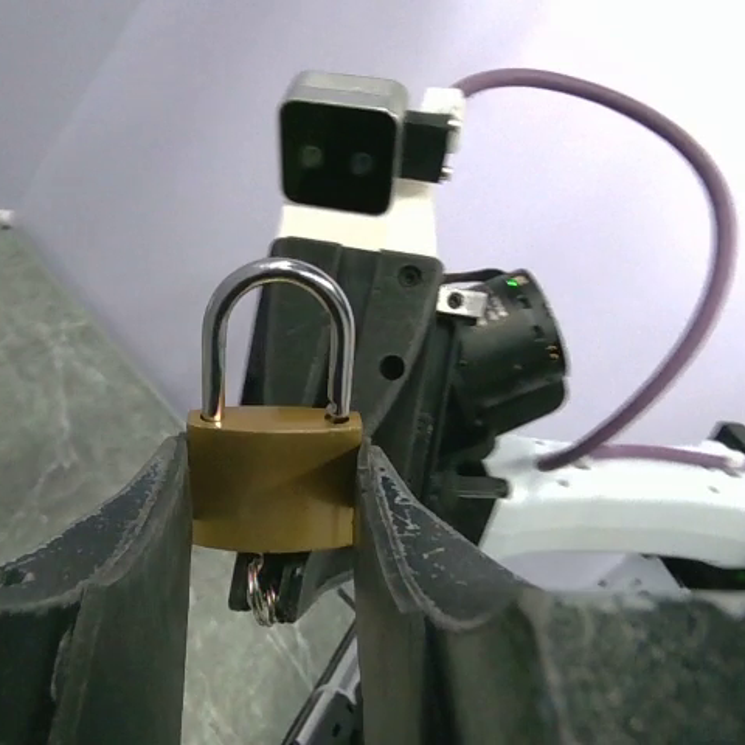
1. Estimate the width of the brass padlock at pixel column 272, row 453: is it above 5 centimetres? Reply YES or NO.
NO
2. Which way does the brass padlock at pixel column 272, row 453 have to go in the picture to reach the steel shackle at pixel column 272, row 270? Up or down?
Up
